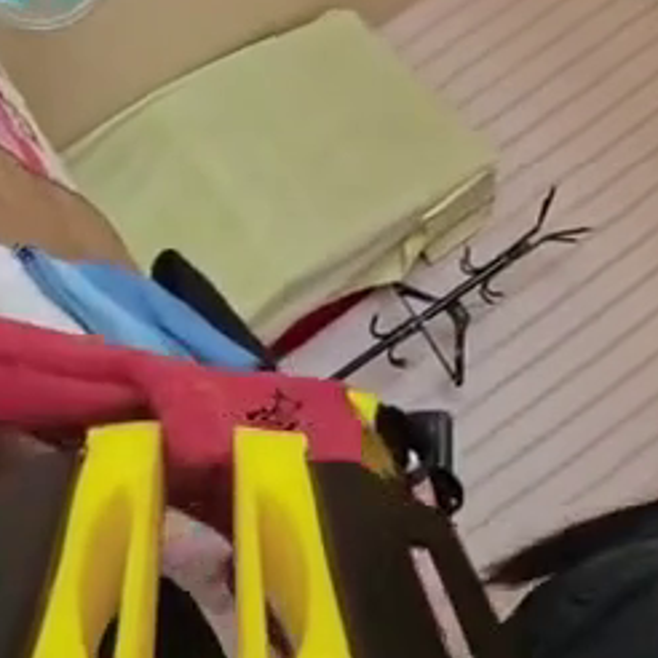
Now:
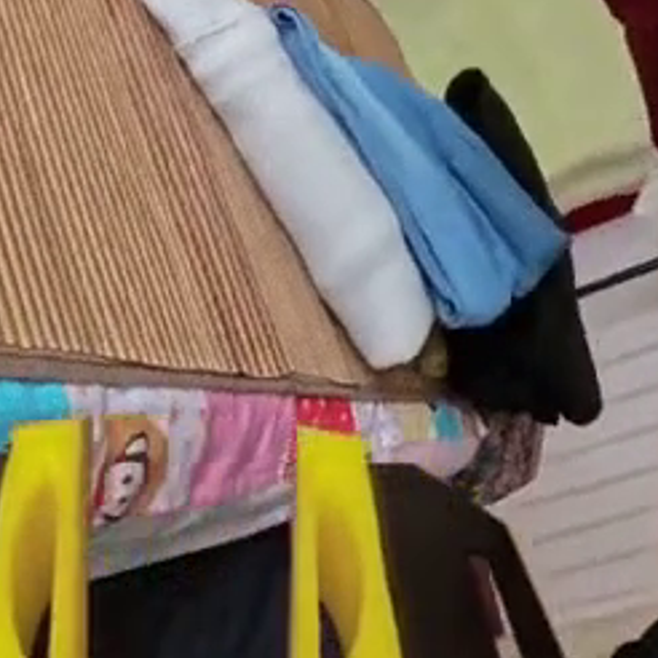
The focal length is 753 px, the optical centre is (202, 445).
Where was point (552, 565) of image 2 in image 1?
hidden
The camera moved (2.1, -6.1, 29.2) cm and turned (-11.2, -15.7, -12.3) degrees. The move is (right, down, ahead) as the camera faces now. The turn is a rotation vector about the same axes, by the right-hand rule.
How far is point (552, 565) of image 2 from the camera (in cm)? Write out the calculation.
In image 1: hidden, so can't triangulate
Estimated depth ≈ 259.6 cm
